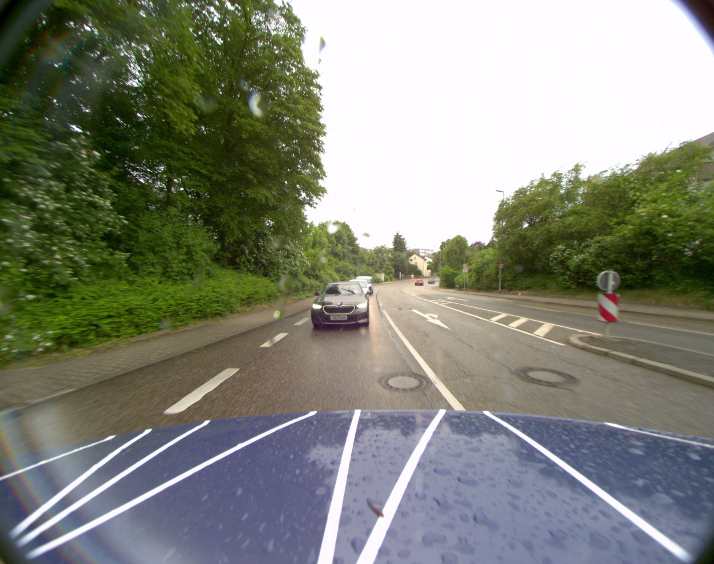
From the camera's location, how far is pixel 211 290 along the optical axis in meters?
8.96

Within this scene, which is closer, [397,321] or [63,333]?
[63,333]

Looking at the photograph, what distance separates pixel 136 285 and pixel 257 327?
354 cm

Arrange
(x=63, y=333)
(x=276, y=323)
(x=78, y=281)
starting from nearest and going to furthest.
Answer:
(x=63, y=333) < (x=78, y=281) < (x=276, y=323)

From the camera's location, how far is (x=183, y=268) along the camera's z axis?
8.39m

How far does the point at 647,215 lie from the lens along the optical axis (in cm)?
1128

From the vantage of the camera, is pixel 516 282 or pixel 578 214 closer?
pixel 578 214

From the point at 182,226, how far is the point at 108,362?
511 centimetres

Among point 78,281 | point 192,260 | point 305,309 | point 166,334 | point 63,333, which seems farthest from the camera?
point 305,309

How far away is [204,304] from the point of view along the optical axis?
27.9 feet

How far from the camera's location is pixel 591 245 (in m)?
15.2

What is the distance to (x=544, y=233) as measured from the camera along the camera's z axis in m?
18.9

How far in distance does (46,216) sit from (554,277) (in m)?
25.4

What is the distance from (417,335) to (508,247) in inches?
706

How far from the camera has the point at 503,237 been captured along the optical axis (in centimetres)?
2184

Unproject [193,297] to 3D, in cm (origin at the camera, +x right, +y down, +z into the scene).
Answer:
(-526, 42, 802)

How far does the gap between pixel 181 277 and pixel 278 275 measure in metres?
6.56

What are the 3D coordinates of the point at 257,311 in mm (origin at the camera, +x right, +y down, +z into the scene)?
(-4631, 1242, 11513)

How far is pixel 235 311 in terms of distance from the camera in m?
9.95

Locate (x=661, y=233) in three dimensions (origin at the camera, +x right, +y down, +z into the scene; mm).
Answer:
(13625, -2307, 11259)

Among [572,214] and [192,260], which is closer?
[192,260]

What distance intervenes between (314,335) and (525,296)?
21125 mm

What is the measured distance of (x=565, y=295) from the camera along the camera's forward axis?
17.6 metres
